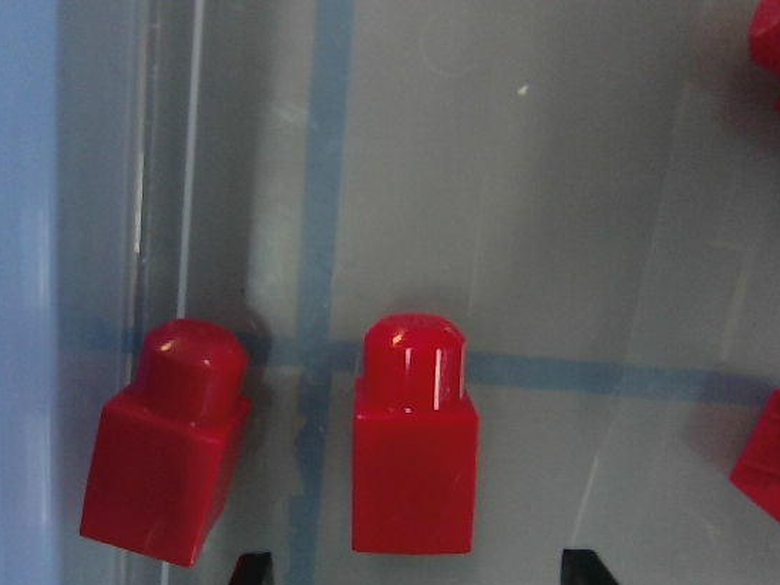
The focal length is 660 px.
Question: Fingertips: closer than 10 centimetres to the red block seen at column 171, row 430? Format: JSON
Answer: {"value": true}

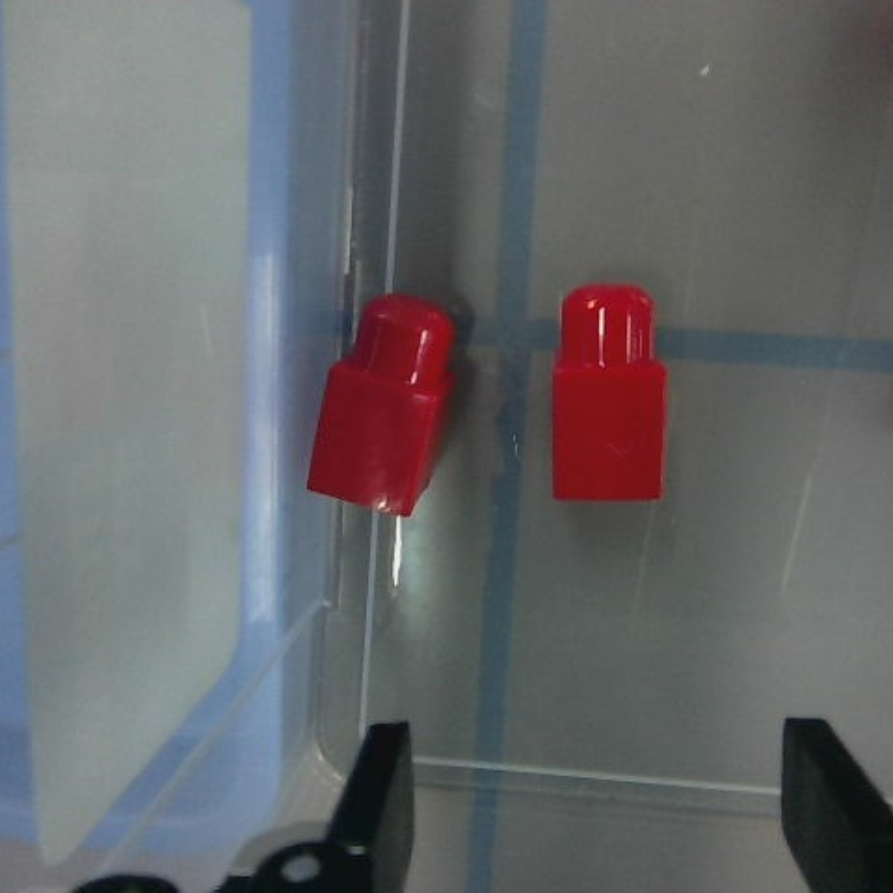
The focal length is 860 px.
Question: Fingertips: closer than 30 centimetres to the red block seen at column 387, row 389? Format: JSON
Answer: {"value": true}

